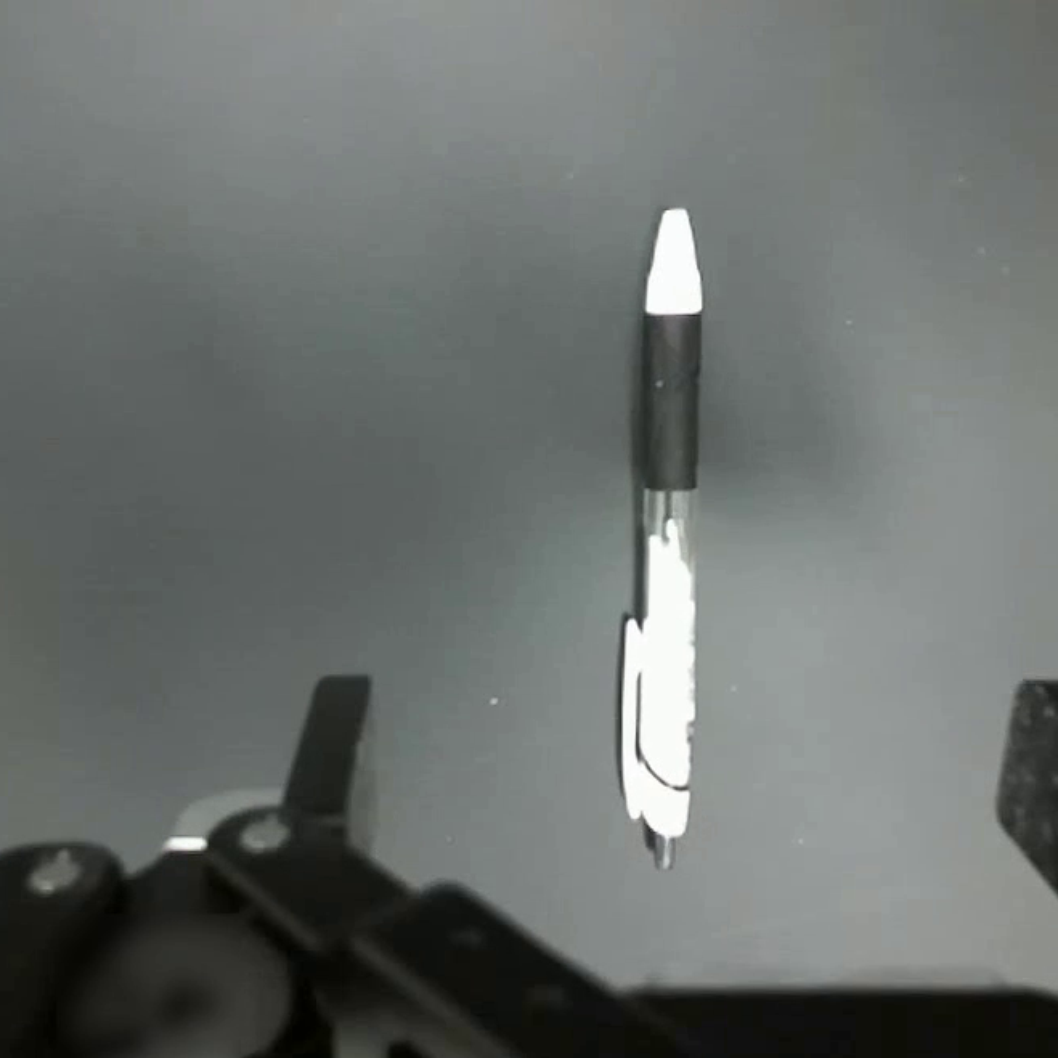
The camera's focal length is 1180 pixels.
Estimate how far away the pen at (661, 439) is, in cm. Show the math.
Actual span ≈ 14.0 cm
Edges: (654, 861), (666, 212)
Span in pixels = √((666 - 654)² + (861 - 212)²) = 649 px
Depth = focal length × actual span / span in pixels = 1180 × 14.0 / 649 = 25.5 cm
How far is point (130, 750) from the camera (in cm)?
26.3
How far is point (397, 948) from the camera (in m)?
0.09
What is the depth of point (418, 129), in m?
0.23
